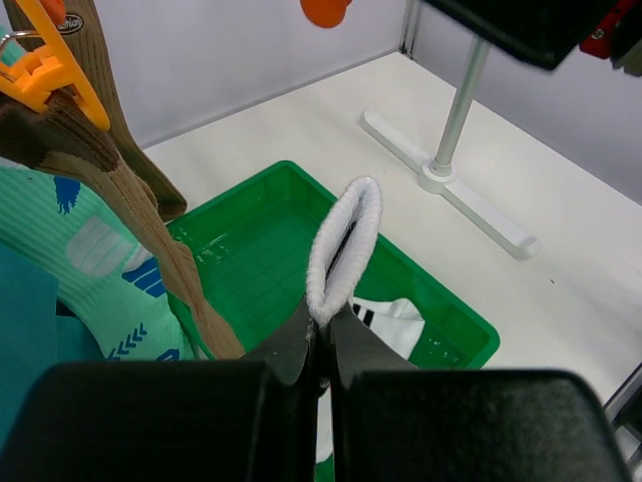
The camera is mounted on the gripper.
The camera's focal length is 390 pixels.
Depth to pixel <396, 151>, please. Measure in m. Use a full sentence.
The camera's distance to pixel <396, 151> comes out to 0.661 m.
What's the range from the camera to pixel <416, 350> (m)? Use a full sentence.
Measured from the camera, pixel <416, 350> is 0.461 m away.
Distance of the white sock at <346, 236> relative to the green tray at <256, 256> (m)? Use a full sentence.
Taking depth into account, the green tray at <256, 256> and the white sock at <346, 236> are 0.412 m apart.
